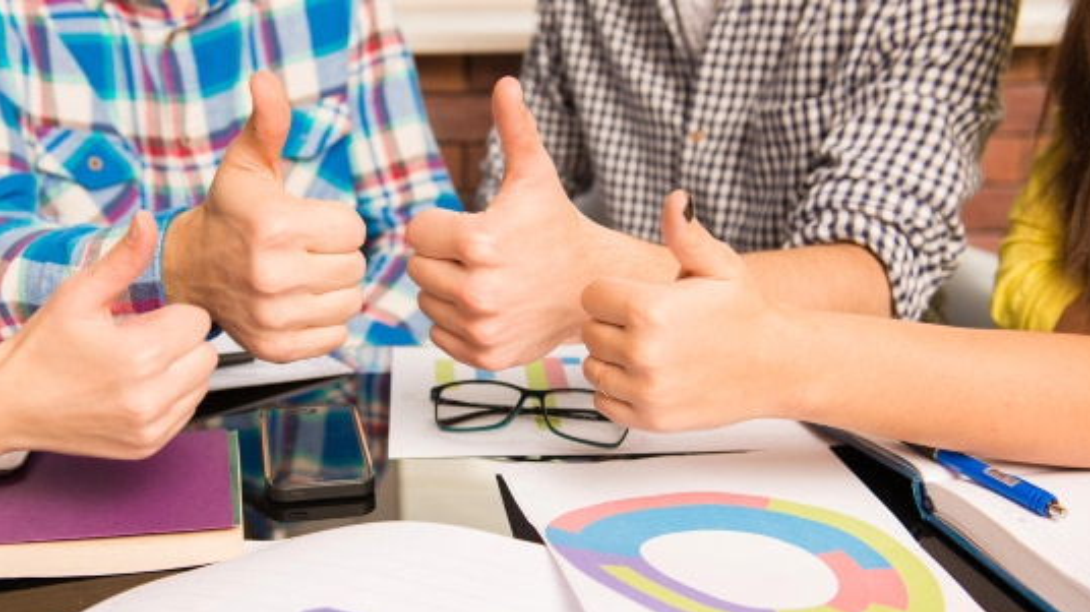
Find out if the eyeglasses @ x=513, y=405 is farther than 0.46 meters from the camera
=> Yes.
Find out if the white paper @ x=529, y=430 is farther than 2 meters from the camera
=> No.
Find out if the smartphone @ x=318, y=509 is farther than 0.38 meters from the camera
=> Yes.
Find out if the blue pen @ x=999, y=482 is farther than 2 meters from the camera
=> No.
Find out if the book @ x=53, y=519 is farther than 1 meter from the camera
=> No.
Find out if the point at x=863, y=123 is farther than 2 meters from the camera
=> No.
